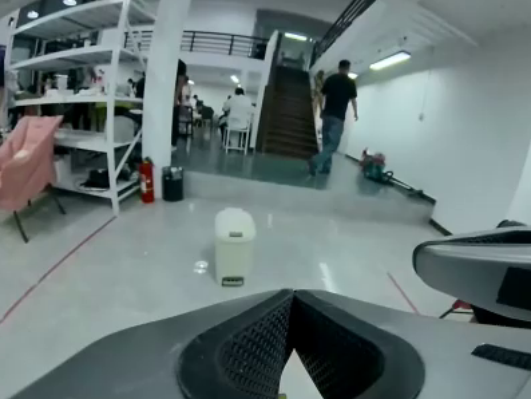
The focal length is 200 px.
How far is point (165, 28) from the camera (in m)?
1.41
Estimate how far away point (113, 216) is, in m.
1.45
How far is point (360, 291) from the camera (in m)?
1.26
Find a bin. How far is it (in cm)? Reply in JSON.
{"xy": [236, 245], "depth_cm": 99.3}
